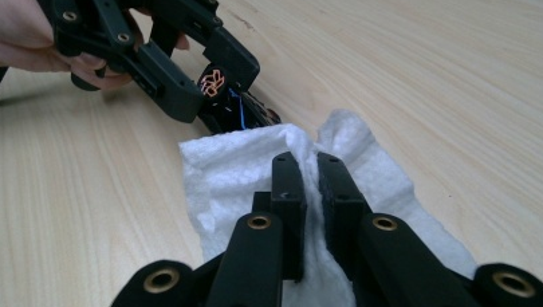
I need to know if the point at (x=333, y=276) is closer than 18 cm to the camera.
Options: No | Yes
Yes
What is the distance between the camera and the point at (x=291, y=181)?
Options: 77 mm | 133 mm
77 mm
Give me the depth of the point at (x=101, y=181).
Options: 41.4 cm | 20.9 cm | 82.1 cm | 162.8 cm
20.9 cm
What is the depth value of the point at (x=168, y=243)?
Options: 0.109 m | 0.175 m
0.175 m
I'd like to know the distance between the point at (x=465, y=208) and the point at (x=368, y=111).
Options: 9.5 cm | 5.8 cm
9.5 cm
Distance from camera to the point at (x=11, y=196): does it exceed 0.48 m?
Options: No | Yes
No
